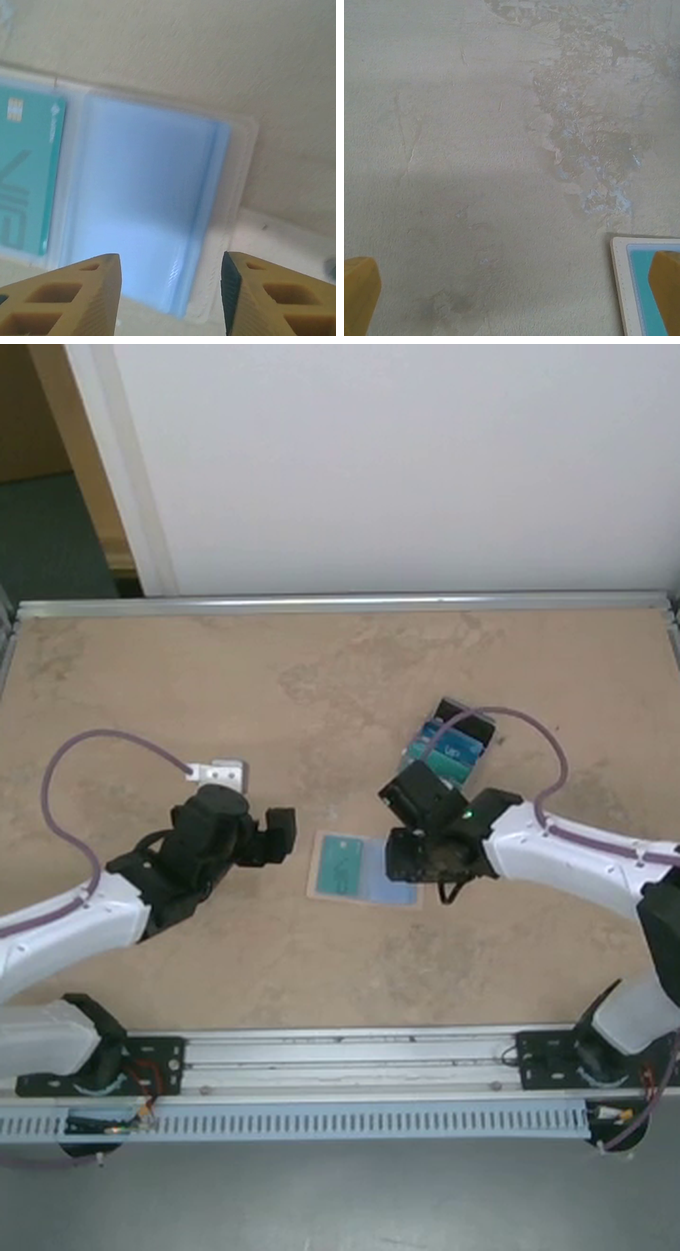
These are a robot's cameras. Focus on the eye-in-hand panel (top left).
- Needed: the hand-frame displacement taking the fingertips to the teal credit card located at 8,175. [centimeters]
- 9.0 cm left / 0.1 cm up / 6.1 cm forward
